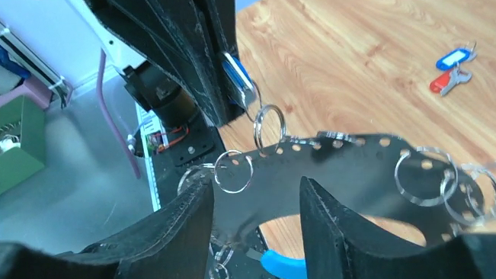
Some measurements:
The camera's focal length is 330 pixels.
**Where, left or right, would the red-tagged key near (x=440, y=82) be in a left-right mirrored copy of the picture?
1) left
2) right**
1

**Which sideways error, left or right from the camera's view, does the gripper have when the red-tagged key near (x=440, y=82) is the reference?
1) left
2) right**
1

